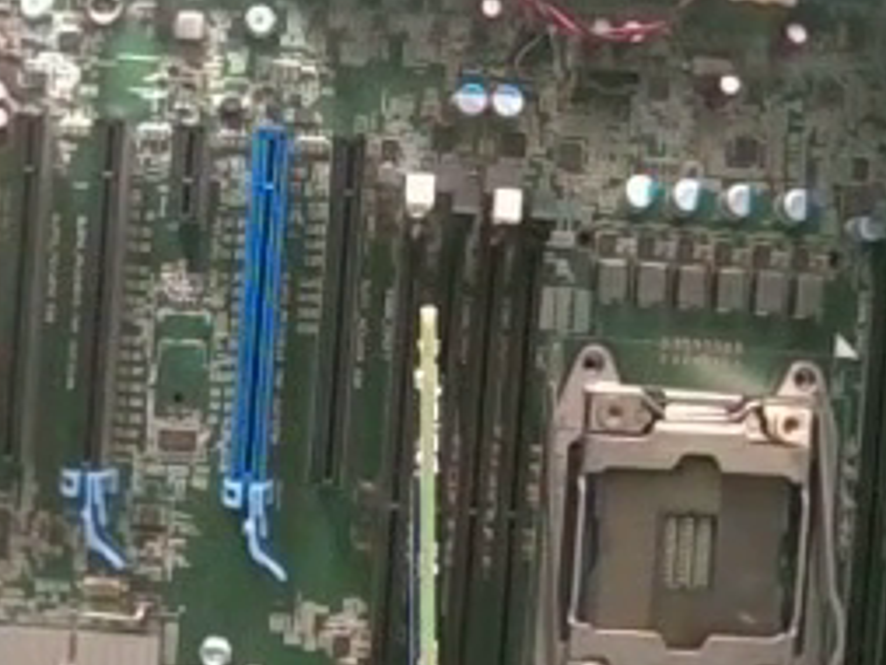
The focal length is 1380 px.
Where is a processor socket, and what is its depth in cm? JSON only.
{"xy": [681, 547], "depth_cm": 35.7}
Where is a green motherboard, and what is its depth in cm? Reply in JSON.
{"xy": [127, 600], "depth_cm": 35.7}
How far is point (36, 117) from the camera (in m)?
0.35
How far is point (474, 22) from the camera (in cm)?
35.7
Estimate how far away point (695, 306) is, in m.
0.36
